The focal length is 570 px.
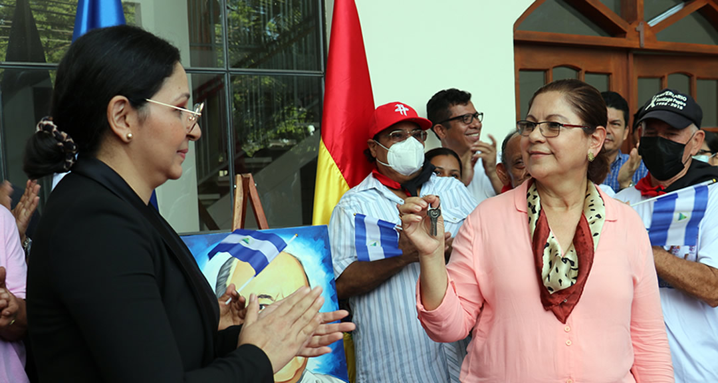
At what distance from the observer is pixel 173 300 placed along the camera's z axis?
108 centimetres

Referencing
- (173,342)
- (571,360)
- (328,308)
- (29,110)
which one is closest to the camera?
(173,342)

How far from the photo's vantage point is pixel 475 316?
175cm

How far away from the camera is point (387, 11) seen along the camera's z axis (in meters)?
3.43

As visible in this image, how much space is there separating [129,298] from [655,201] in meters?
1.98

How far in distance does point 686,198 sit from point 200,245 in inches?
73.5

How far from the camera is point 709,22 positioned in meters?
5.09

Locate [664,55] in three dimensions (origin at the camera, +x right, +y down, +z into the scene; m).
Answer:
(2.53, -1.13, 4.75)

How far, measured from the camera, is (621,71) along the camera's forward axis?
4.52m

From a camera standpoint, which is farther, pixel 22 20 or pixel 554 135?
pixel 22 20

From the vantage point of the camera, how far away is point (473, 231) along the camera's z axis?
5.85 ft

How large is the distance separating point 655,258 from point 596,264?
1.78ft

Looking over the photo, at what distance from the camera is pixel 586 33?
4398 mm

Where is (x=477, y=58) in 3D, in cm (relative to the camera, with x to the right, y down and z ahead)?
(77, -86, 373)

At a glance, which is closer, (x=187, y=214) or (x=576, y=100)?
(x=576, y=100)

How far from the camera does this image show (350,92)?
122 inches

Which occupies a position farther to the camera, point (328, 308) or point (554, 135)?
point (328, 308)

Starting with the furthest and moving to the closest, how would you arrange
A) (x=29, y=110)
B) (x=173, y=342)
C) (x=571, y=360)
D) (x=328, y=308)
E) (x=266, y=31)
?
(x=266, y=31) → (x=29, y=110) → (x=328, y=308) → (x=571, y=360) → (x=173, y=342)

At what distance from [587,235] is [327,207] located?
1577 millimetres

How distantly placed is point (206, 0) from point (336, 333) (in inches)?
102

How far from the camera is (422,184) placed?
107 inches

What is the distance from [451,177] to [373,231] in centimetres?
61

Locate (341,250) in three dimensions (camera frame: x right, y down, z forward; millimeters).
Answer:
(-77, 258, 2521)
